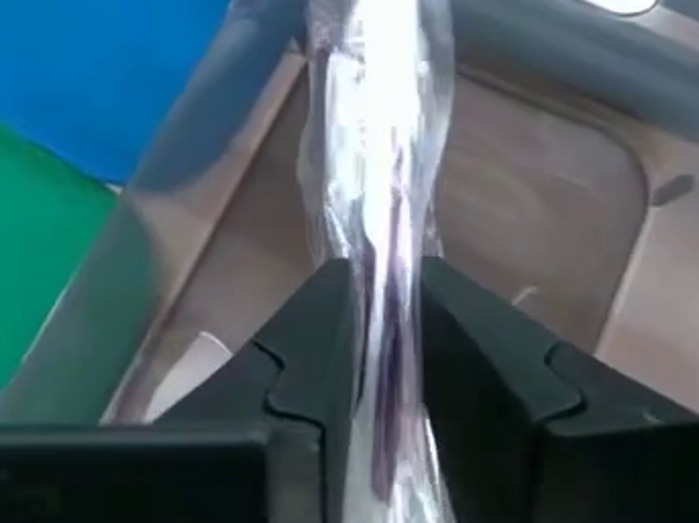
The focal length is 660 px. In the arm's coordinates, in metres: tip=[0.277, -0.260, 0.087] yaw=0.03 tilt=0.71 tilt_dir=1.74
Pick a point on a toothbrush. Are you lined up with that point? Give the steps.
Toothbrush: pixel (373, 106)
Where the gripper would land if it went straight down: (392, 277)
Error right in the picture ≈ -0.001 m
Error up in the picture ≈ 0.028 m
Picture right, in the arm's axes = (cos(yaw), sin(yaw)) = (cos(0.03), sin(0.03)) = (1.000, 0.030)
Picture up, in the arm's axes = (-sin(yaw), cos(yaw)) = (-0.030, 1.000)
Move = error right × picture right + error up × picture up = -0.001 × (1.000, 0.030) + 0.028 × (-0.030, 1.000) = (-0.002, 0.028) m
Target = tip + move = (0.277, -0.260) + (-0.002, 0.028) = (0.275, -0.232) m
Length of the move = √((-0.002)² + 0.028²) = 0.028 m
Lined up (within 0.02 m)? 0.028 ≥ 0.02, so no
